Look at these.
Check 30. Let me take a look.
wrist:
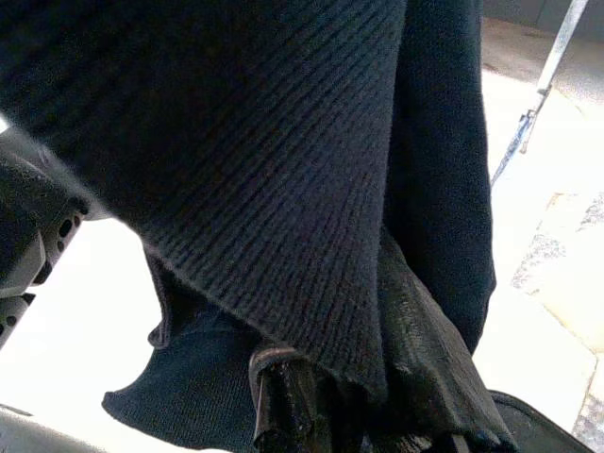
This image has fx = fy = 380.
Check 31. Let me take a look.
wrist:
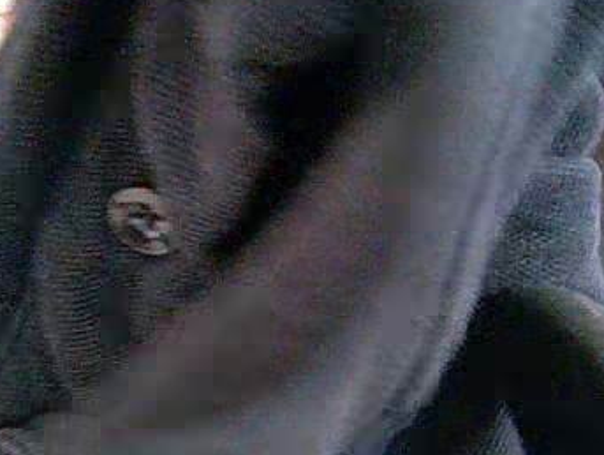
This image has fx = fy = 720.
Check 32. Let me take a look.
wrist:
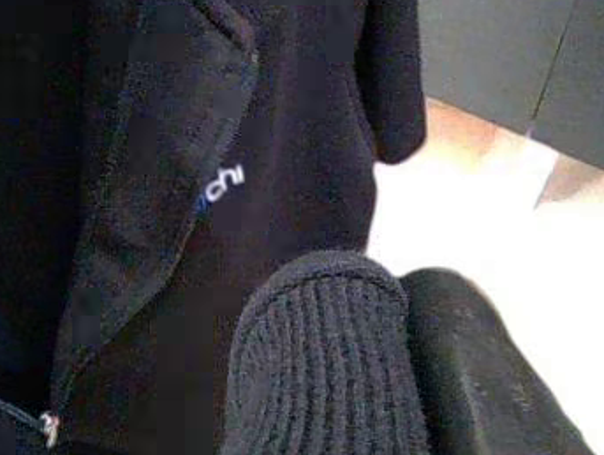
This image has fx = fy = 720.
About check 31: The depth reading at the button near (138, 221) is 8 cm.
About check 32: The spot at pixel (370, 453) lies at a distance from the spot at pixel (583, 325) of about 81 cm.
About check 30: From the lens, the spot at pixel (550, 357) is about 73 cm away.
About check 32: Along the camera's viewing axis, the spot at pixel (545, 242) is 86 cm out.
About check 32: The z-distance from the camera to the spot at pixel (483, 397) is 7 cm.
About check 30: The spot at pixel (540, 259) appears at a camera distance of 85 cm.
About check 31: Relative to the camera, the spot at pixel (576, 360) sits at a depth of 8 cm.
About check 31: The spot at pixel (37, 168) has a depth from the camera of 8 cm.
